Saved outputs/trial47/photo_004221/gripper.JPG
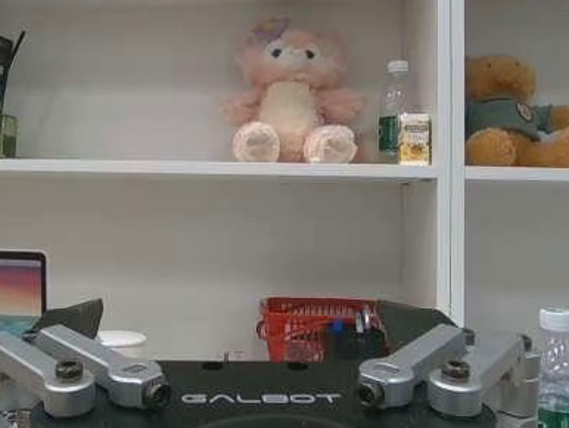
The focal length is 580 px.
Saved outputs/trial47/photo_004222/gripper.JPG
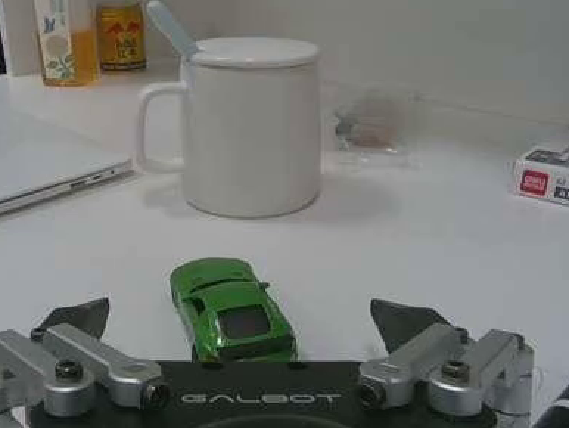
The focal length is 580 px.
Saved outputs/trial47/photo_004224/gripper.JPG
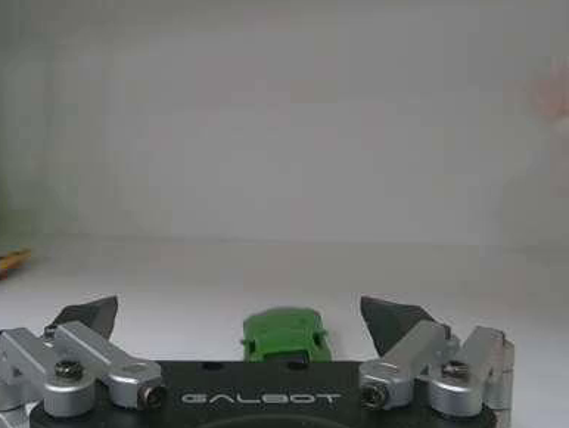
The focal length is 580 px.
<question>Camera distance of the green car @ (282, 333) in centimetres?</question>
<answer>approximately 25.3 cm</answer>
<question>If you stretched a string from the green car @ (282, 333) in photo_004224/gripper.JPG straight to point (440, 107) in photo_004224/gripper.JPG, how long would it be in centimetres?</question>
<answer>approximately 18.2 cm</answer>
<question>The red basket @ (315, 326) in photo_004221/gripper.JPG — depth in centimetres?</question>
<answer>approximately 90.7 cm</answer>
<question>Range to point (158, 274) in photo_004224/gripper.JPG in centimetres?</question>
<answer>approximately 39.0 cm</answer>
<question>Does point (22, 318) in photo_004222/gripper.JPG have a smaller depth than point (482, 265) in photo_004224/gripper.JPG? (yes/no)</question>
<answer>yes</answer>
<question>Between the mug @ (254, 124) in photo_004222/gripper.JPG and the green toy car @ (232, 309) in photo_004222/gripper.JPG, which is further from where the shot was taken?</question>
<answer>the mug</answer>
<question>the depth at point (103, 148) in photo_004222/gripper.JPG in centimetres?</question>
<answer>approximately 42.4 cm</answer>
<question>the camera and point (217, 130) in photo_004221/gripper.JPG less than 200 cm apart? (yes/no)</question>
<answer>yes</answer>
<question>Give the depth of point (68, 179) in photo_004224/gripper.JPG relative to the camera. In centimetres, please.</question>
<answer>approximately 47.2 cm</answer>
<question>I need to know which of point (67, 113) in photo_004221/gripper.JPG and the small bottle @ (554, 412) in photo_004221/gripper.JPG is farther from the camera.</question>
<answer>point (67, 113) in photo_004221/gripper.JPG</answer>
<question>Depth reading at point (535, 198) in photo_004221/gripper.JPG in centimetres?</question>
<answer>approximately 110.8 cm</answer>
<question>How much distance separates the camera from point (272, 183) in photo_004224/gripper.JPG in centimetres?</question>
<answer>approximately 41.0 cm</answer>
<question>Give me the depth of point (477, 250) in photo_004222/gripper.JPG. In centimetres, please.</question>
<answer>approximately 32.1 cm</answer>
